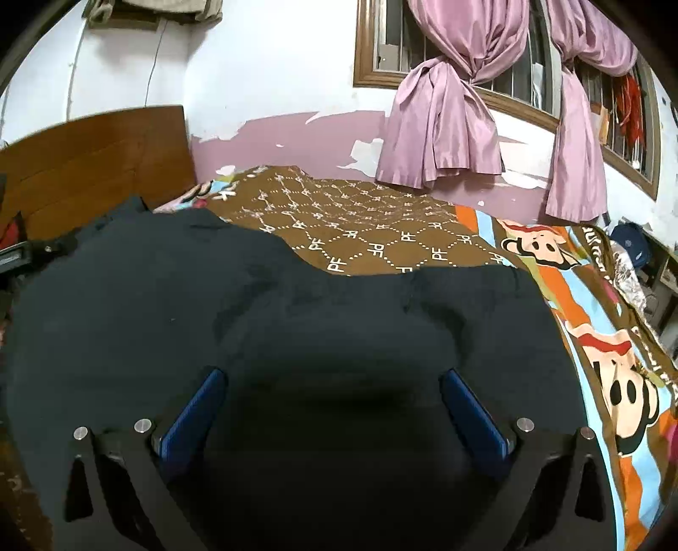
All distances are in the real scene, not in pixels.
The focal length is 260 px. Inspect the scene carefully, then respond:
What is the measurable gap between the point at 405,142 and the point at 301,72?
54.5 centimetres

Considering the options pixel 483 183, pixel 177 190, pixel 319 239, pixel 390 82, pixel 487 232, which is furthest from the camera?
pixel 177 190

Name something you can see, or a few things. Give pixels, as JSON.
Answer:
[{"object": "wooden headboard", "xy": [106, 143]}]

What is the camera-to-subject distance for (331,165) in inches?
39.47

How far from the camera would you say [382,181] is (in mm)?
933

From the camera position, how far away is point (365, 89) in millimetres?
785

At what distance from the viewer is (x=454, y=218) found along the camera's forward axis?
0.515 metres

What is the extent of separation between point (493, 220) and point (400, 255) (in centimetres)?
55.5

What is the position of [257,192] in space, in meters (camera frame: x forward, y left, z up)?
(0.708, 0.231, 0.304)

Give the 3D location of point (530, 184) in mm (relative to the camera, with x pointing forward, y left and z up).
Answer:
(784, -818, 461)

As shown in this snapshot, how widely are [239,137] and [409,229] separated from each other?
1.017 metres

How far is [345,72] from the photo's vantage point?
29.84 inches

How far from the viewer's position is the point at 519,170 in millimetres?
773

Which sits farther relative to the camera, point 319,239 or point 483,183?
point 483,183

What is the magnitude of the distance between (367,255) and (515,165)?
0.896 meters

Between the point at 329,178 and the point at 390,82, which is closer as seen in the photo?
the point at 390,82

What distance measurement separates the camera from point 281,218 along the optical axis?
0.509 meters

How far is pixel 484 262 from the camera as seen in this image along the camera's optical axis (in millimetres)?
362
